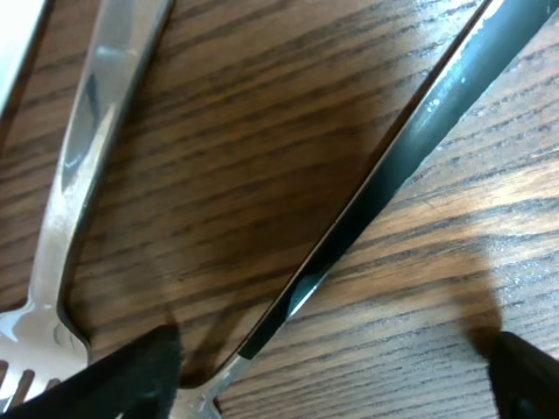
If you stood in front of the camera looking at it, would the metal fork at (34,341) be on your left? no
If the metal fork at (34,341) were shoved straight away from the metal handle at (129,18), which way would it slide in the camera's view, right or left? left
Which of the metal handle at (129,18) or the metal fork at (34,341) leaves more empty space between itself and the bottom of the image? the metal handle
